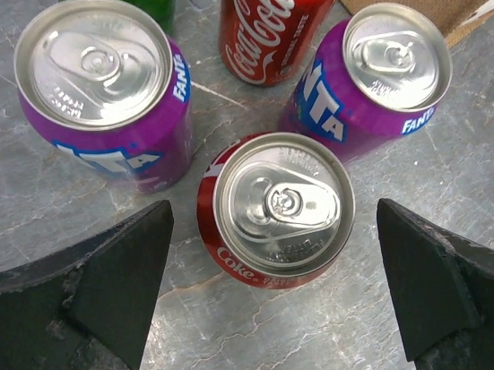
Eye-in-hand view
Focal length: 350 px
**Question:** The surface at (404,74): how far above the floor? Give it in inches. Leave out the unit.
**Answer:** 4.4

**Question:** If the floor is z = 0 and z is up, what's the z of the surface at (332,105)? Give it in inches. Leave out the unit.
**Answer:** 3.8

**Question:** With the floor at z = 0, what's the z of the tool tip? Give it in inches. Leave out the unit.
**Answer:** 3.6

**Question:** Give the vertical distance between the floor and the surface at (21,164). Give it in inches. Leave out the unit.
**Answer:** 0.0

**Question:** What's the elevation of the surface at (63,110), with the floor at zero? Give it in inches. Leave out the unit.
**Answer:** 4.4

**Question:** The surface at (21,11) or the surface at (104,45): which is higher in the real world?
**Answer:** surface at (104,45)

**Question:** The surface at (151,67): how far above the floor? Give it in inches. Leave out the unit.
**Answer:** 4.4

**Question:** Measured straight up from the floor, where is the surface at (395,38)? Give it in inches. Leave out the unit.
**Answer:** 4.4

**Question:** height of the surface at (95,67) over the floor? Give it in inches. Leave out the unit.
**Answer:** 4.4

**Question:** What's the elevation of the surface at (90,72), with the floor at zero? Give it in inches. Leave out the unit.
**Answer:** 4.4

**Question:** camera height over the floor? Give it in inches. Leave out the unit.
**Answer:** 9.4

